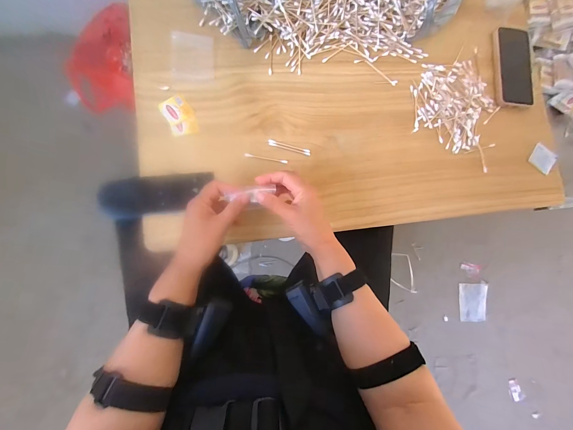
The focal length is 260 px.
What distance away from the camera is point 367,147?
46.3cm

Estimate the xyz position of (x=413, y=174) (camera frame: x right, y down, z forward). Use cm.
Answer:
(23.7, -7.5, 47.7)

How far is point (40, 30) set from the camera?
834 mm

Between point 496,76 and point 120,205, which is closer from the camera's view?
point 120,205

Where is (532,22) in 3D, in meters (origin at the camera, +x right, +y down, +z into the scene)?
(0.565, -0.442, 0.587)

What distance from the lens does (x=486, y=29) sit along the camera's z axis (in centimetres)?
52.3

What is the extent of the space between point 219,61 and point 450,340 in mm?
1280

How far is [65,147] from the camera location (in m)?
1.016

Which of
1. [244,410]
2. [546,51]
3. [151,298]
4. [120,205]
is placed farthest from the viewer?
[546,51]

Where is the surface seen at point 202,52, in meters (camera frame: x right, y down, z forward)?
(-0.142, -0.276, 0.434)

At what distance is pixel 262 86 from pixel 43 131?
3.375 ft

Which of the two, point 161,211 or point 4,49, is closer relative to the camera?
point 161,211

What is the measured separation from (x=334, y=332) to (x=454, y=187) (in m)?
0.369

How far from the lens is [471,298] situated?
3.465 ft

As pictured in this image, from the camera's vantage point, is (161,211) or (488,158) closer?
(161,211)

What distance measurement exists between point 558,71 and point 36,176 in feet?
5.235

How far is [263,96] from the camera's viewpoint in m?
0.439

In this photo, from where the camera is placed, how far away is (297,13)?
0.433 m

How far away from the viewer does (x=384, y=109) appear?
1.549 ft

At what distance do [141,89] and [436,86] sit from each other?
53.0 centimetres

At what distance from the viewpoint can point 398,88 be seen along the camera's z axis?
481 millimetres

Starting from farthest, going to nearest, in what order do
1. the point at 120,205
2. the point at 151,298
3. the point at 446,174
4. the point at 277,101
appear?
1. the point at 446,174
2. the point at 277,101
3. the point at 120,205
4. the point at 151,298

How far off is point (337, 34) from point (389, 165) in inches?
9.80
